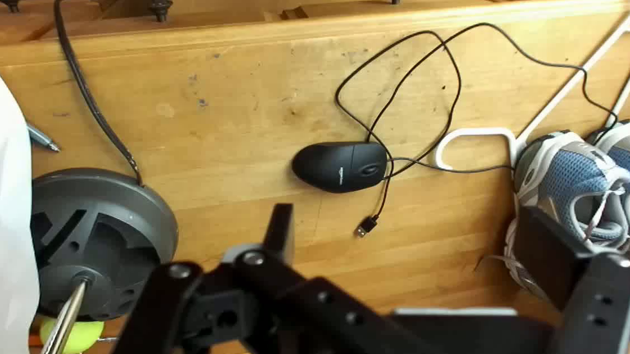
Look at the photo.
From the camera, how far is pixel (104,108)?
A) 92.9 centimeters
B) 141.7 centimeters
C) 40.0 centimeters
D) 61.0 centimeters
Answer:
C) 40.0 centimeters
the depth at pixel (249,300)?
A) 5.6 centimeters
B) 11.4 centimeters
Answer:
B) 11.4 centimeters
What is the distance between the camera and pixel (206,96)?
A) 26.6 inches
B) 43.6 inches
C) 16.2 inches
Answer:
C) 16.2 inches
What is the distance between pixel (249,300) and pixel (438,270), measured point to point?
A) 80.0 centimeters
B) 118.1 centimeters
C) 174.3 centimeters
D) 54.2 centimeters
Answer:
D) 54.2 centimeters
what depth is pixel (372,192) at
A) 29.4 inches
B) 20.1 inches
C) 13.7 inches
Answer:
B) 20.1 inches
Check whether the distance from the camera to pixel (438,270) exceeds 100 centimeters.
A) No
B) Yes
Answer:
A) No
